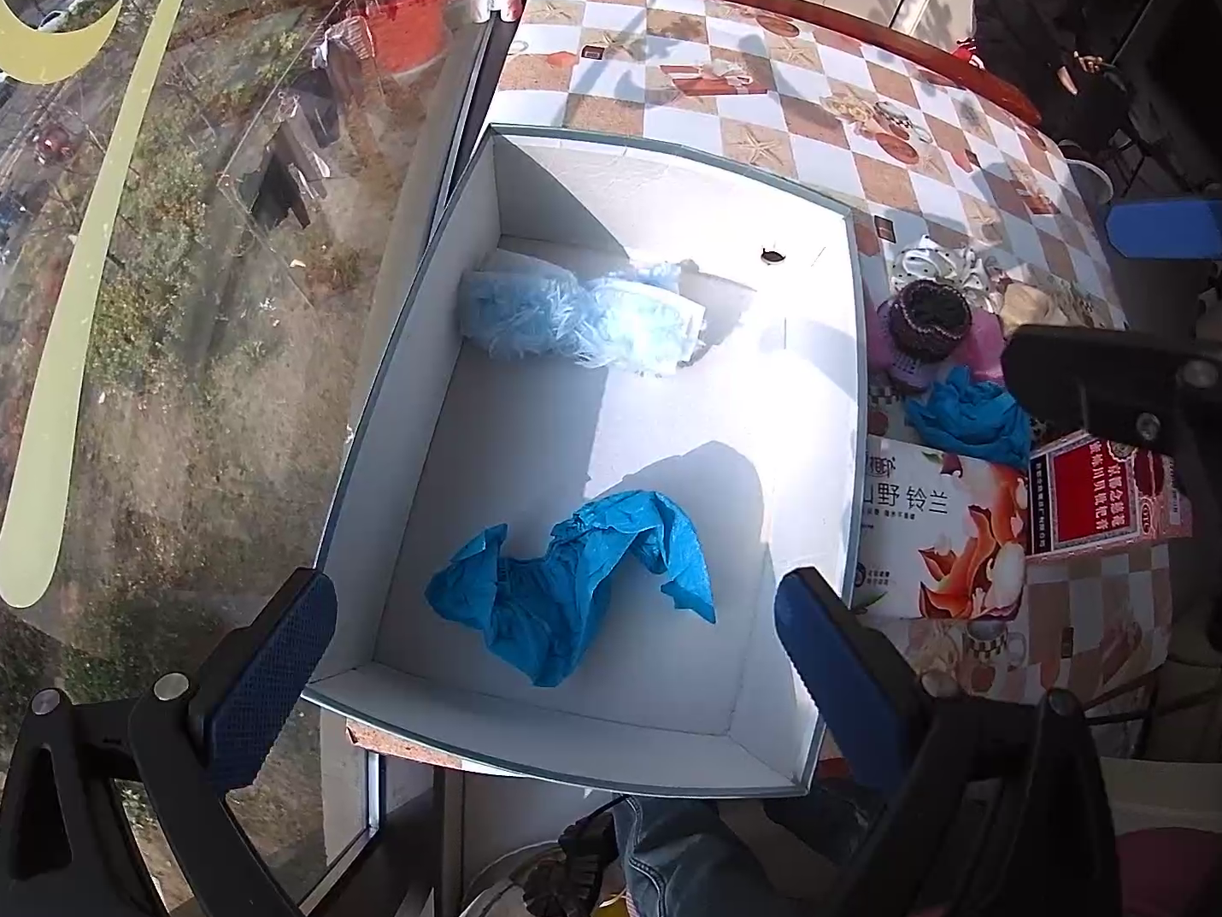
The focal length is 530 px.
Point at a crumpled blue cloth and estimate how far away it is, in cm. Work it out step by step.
Location: (577, 584)
Edge pixels: (470, 627), (698, 536)
Size in the image = √((698 - 470)² + (627 - 536)²) = 245 px
Real size ≈ 11.3 cm
Distance from the camera = focal length × real size / size in the image = 530 × 11.3 / 245 = 24.4 cm
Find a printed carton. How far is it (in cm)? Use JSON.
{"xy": [944, 533], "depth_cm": 21.0}
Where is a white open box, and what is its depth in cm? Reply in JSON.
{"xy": [431, 320], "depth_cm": 24.2}
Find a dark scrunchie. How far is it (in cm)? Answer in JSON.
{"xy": [927, 320], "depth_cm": 25.7}
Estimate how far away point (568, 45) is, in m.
0.41
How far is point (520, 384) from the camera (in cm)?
30.1
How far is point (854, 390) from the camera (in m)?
0.21
